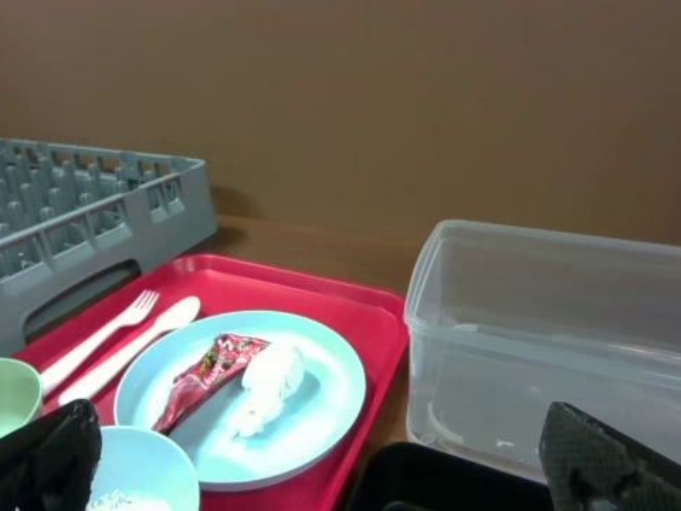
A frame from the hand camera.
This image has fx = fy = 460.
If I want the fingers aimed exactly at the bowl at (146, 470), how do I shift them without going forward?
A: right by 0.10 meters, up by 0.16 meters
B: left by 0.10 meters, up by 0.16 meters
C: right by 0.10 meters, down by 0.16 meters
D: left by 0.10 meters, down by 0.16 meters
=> D
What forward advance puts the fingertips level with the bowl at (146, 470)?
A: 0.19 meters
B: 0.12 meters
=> B
